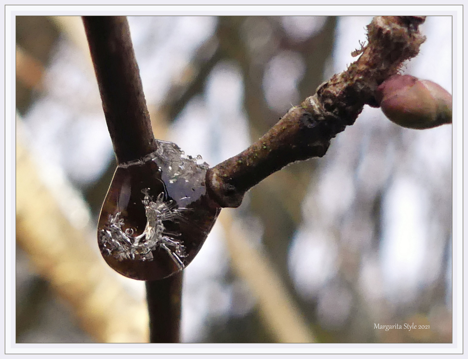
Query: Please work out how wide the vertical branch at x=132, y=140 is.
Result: 0.1 in
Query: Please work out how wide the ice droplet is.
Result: 0.3 in
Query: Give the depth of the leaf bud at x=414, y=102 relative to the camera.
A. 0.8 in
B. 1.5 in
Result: B. 1.5 in
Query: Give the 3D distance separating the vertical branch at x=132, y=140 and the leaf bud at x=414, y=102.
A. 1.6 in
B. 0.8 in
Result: B. 0.8 in
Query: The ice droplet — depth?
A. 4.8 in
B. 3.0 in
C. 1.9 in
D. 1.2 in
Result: C. 1.9 in
